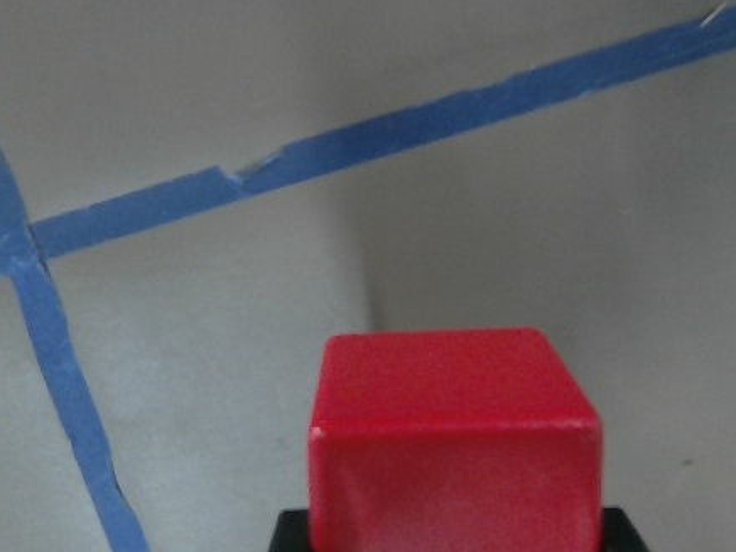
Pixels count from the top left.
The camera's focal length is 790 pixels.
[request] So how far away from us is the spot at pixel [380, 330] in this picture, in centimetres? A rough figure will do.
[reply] 21 cm.
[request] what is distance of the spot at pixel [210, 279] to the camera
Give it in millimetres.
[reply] 202 mm.
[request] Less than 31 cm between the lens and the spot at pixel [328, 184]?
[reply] Yes.
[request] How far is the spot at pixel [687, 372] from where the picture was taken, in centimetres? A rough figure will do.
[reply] 21 cm.
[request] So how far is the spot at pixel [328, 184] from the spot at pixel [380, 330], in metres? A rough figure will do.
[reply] 0.04 m.
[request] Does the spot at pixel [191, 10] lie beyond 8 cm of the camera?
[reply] Yes.
